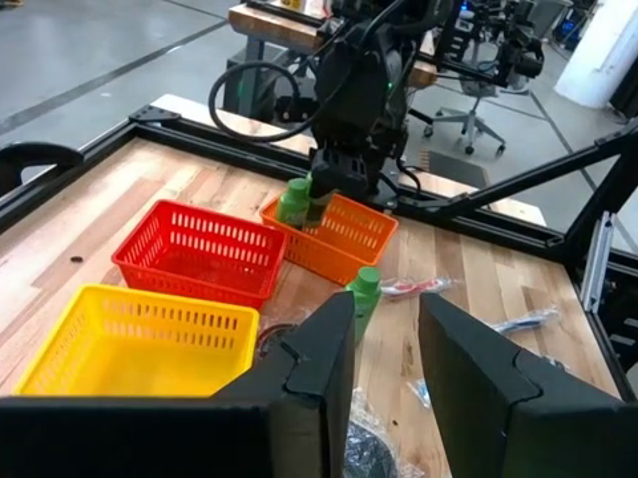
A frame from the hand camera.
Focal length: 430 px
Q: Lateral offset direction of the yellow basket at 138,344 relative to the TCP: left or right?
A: left
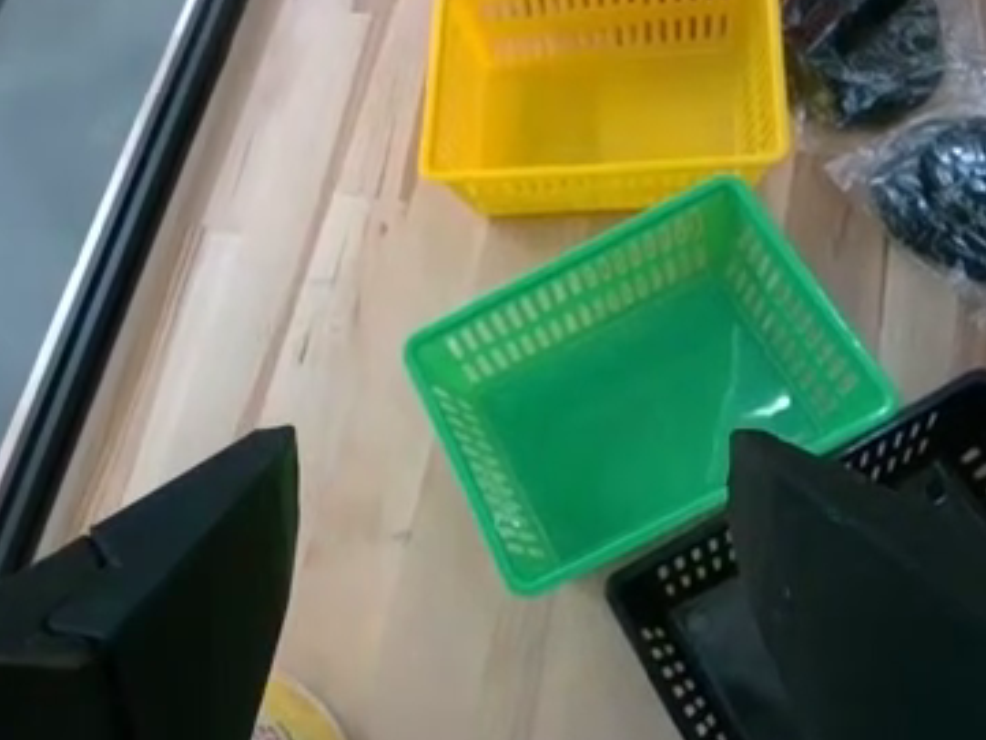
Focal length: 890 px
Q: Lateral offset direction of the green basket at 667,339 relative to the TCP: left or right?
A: right
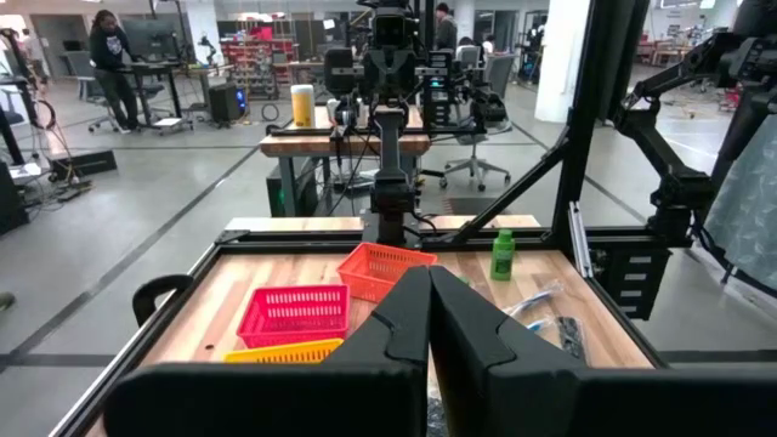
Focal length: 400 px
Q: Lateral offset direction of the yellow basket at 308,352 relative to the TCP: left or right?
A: left
